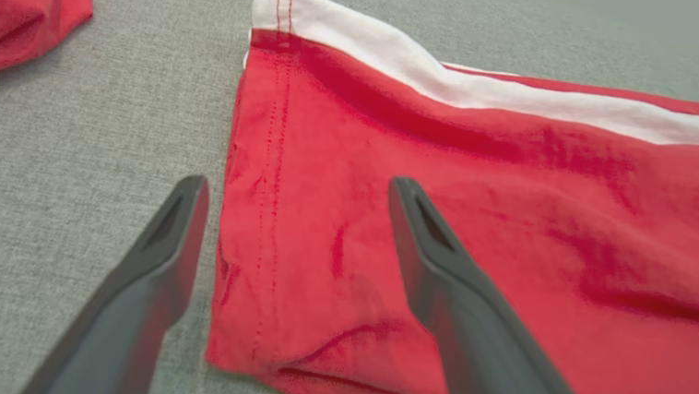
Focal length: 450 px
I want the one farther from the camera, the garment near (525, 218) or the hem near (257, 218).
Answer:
garment
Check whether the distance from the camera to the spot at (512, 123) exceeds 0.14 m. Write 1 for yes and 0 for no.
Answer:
1
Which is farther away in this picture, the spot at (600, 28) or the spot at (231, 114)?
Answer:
spot at (600, 28)
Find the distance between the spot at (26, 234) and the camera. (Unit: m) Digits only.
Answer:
0.122
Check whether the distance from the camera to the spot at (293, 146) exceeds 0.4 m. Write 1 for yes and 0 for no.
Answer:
0
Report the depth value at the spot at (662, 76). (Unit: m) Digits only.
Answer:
0.316
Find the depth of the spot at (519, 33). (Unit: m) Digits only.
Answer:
0.296
